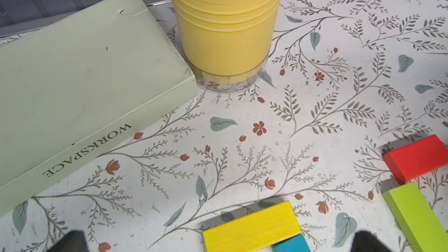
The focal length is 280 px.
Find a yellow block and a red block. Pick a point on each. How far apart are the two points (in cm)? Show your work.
Yellow block: pixel (271, 225), depth ≈ 26.3 cm
Red block: pixel (422, 156), depth ≈ 29.0 cm
Difference in the image plane ≈ 17.2 cm
Depth difference = 29.0 - 26.3 = 2.7 cm
Distance = √(difference in the image plane² + depth difference²) = √(17.2² + 2.7²) = 17.4 cm
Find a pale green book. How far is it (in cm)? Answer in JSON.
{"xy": [32, 108], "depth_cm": 30.5}
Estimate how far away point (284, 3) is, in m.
0.436
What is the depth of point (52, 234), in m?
0.278
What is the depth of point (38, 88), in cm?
31.8
